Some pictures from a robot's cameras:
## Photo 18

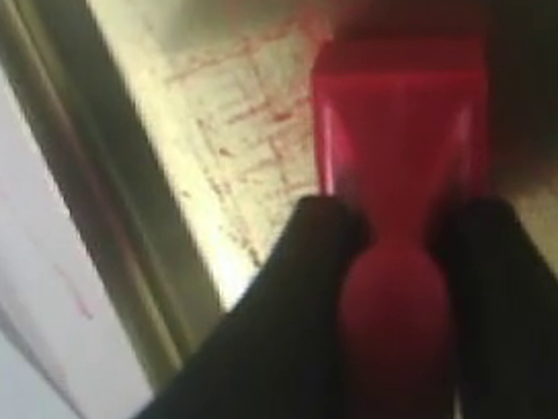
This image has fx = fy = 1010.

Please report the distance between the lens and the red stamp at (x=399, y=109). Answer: 11.4 centimetres
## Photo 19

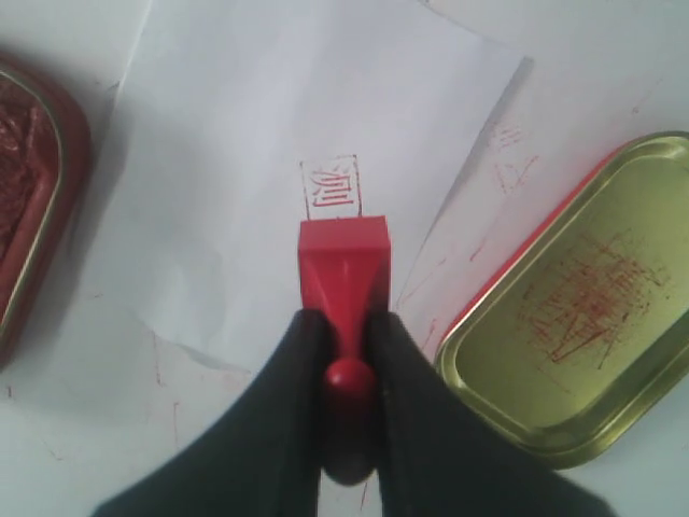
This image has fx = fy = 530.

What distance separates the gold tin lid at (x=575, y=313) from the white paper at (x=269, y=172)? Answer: 12.6 centimetres
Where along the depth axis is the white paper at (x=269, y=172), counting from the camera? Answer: 18.6 centimetres
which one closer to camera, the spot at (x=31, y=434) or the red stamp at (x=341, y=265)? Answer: the red stamp at (x=341, y=265)
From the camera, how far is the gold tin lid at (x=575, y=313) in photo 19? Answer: 20.2 centimetres
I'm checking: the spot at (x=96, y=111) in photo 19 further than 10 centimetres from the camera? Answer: yes
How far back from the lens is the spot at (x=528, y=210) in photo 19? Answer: 19.2 centimetres
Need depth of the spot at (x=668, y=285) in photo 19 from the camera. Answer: 20.0 centimetres
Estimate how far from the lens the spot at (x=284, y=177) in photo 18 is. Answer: 14.4 centimetres
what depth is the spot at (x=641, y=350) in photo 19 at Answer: 20.6 centimetres
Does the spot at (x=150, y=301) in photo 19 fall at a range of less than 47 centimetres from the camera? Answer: yes
